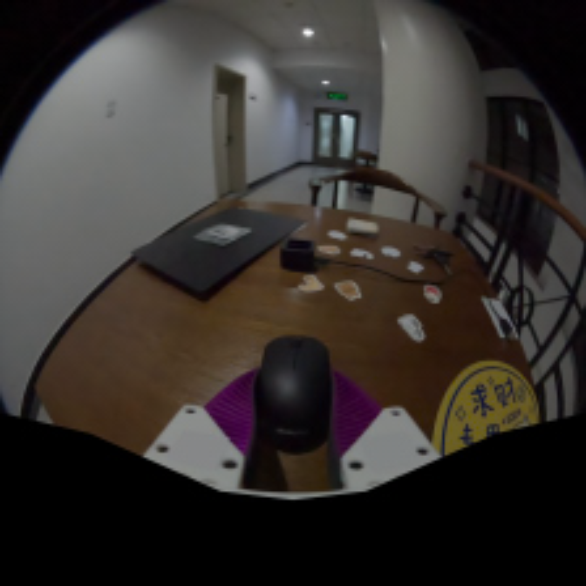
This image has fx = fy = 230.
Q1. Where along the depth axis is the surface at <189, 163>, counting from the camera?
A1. 2.04 m

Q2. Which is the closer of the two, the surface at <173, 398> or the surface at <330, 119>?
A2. the surface at <173, 398>

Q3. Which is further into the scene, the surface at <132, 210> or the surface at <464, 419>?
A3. the surface at <132, 210>

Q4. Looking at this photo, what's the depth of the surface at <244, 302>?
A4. 0.29 m

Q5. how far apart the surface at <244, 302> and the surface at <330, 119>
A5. 6.83 m

